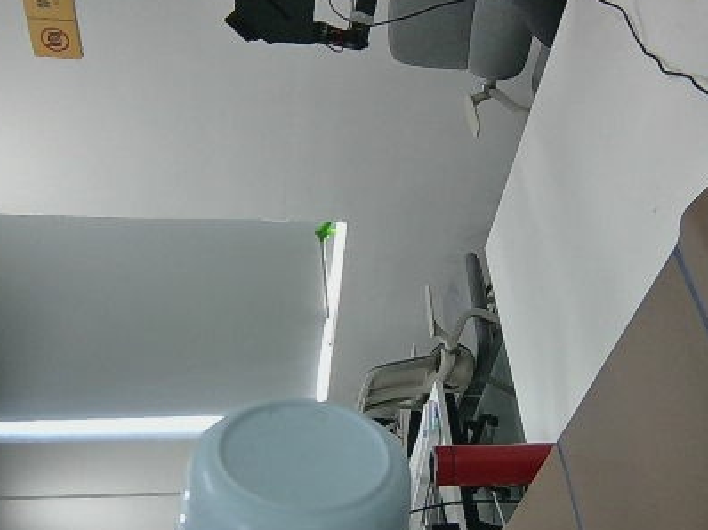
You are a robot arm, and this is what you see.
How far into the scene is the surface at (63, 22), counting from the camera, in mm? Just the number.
2731
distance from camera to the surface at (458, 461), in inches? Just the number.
51.5
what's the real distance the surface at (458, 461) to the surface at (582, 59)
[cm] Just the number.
67.3
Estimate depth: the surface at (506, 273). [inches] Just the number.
66.5
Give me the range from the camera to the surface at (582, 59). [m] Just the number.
1.298
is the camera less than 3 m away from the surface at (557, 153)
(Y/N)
Y
